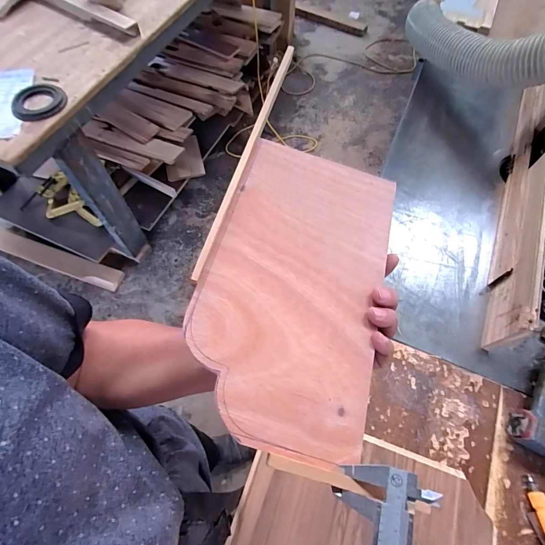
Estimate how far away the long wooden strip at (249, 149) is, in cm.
38.6
